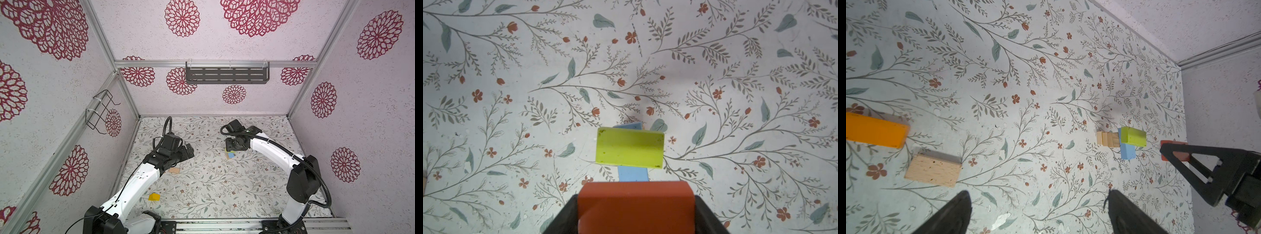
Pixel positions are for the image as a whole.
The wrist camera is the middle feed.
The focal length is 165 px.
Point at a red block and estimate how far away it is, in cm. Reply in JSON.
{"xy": [636, 222], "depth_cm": 8.1}
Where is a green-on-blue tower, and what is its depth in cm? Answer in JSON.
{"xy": [630, 148], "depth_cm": 14.5}
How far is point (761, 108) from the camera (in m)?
0.230
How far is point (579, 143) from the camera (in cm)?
23.5
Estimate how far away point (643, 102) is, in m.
0.233
